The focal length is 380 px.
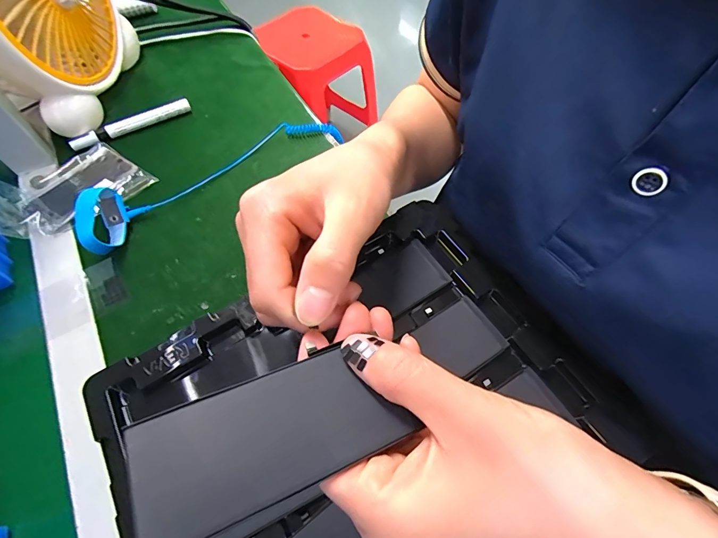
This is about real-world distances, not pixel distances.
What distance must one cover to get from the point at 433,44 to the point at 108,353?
38.1 centimetres

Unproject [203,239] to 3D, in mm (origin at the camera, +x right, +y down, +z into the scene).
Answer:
(-159, -30, 388)

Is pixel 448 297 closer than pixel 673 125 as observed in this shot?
No

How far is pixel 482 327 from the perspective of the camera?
0.26 meters

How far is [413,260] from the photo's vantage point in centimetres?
28.2

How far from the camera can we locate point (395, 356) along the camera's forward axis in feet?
0.46

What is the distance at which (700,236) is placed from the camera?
0.15m

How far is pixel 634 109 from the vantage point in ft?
0.52

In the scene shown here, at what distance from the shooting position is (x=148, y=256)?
376mm

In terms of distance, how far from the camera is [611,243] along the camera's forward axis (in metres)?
0.18

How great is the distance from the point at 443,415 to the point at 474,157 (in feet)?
0.52

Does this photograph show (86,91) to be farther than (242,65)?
No

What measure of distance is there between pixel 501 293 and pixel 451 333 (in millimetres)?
45

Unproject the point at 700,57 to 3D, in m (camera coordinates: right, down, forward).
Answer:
(0.123, -0.076, 0.136)

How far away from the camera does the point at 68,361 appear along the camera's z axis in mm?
320

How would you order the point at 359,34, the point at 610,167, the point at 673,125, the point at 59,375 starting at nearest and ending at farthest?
the point at 673,125 < the point at 610,167 < the point at 59,375 < the point at 359,34

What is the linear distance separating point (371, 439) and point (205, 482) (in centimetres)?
5.7

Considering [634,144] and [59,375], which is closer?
[634,144]

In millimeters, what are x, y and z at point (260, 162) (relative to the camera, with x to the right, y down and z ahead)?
(-115, -124, 444)

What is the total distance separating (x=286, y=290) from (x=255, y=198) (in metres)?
0.04

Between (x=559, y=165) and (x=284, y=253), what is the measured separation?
140mm

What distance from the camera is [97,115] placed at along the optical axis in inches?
18.15

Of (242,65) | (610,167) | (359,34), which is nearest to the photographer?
(610,167)
